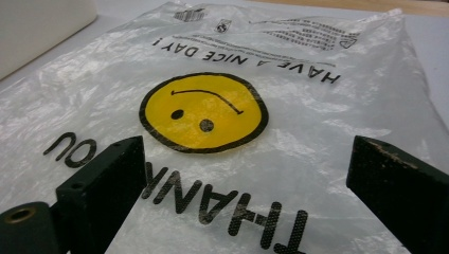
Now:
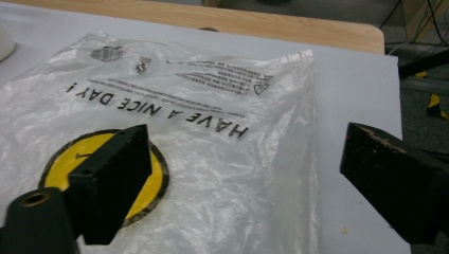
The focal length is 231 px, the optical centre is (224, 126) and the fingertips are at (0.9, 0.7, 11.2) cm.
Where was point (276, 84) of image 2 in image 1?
[364, 39]
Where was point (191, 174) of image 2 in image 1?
[288, 110]
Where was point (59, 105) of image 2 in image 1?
[146, 56]
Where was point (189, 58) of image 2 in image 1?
[271, 19]
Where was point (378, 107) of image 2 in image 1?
out of view
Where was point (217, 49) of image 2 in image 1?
[297, 11]
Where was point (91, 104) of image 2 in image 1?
[177, 55]
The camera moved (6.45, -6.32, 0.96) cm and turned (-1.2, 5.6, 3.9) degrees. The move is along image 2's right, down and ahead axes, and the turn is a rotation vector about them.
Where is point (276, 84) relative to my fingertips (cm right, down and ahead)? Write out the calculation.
In image 1: (364, 39)
Lens distortion: small
Without the rotation = (364, 39) rotated by (1.2, -5.6, -3.9) degrees = (330, 30)
Disparity in x = 330 - 276 = 54 px
Pixels from centre = 330 - 224 = 106 px
Depth = (focal length × move right - pixels from centre × move ahead) / disparity = (231 × 6.45 - 106 × 0.96) / 54 = (1489.95 - 101.76) / 54 = 1388.19 / 54 = 25.7 cm
Right of the camera ≈ 5.9 cm
Down from the camera ≈ -4.8 cm
Offset = (right, down, depth) - fingertips = (5.9, -4.8, 25.7) - (0.9, 0.7, 11.2) = (5.0, -5.5, 14.5) cm
Is that point where the fingertips would close? no
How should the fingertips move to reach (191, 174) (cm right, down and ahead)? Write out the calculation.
In image 1: (288, 110)
Lens distortion: small
Without the rotation = (288, 110) rotated by (1.2, -5.6, -3.9) degrees = (263, 102)
Disparity in x = 263 - 191 = 72 px
Pixels from centre = 263 - 224 = 39 px
Depth = (focal length × move right - pixels from centre × move ahead) / disparity = (231 × 6.45 - 39 × 0.96) / 72 = (1489.95 - 37.44) / 72 = 1452.51 / 72 = 20.2 cm
Right of the camera = (x - centre x) × depth / focal length = (191 - 224) × 20.2 / 231 = -2.9 cm
Down from the camera = (y - centre y) × depth / focal length = (174 - 126) × 20.2 / 231 = 4.2 cm
Offset = (right, down, depth) - fingertips = (-2.9, 4.2, 20.2) - (0.9, 0.7, 11.2) = (-3.8, 3.5, 9.0) cm
Is that point where the fingertips would close? no
